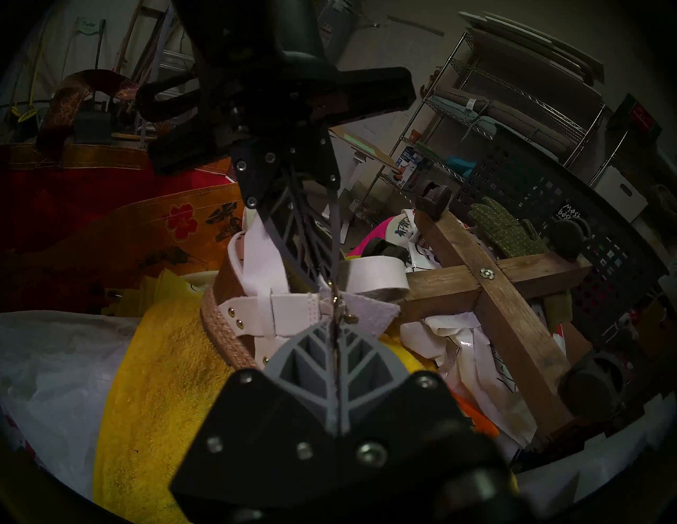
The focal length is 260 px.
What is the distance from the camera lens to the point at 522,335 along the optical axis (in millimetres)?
213

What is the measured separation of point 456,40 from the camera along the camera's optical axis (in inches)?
82.00

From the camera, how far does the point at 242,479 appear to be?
0.131 feet

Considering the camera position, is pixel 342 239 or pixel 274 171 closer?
pixel 274 171

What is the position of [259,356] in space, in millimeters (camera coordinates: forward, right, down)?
(142, -43, 58)

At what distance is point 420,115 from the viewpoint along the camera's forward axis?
2.337m

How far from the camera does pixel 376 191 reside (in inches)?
106.91

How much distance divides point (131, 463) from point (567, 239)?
43.8 centimetres

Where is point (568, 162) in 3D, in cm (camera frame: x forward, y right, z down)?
(143.7, 155.6, -62.1)

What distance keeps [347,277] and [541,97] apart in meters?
2.386

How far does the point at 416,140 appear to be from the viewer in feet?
7.234

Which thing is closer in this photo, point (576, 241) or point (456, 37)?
point (576, 241)

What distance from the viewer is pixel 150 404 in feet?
0.366

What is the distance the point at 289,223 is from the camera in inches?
5.38

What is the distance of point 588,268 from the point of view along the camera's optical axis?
27.8cm

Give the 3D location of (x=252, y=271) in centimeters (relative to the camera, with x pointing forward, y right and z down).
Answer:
(13.7, -4.4, 0.8)

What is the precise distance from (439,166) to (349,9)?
2.238m

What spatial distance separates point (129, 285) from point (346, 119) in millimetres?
227

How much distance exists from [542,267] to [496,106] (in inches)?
77.30

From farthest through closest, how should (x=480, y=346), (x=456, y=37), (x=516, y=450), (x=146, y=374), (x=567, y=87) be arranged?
(x=456, y=37) > (x=567, y=87) > (x=516, y=450) > (x=480, y=346) > (x=146, y=374)

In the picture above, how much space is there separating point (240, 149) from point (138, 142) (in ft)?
8.047

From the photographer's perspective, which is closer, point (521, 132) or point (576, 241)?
point (576, 241)

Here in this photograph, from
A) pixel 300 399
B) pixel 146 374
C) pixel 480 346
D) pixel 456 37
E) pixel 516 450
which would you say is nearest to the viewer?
pixel 300 399
